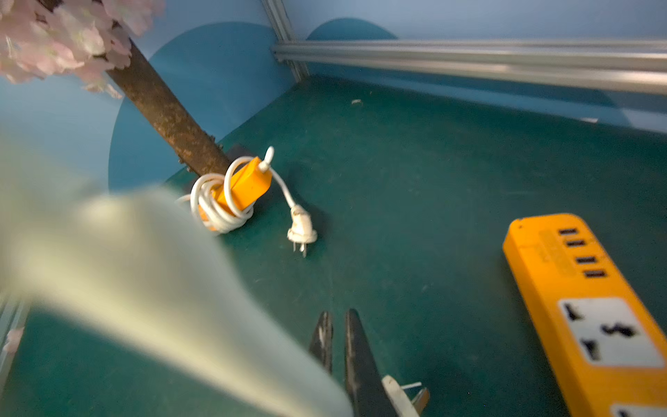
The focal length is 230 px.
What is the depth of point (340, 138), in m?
0.428
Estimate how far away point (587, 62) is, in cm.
22.3
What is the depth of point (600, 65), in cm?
21.8
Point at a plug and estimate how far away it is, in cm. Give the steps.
Position in the image: (302, 233)
Endpoints: (287, 236), (312, 226)
Size in the image = sqrt((312 - 287)^2 + (236 - 226)^2) = 27 px
Real size: about 3.2 cm
Depth = focal length * real size / size in the image = 230 * 3.2 / 27 = 27.3 cm
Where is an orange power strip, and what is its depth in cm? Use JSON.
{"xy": [603, 339], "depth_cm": 13.7}
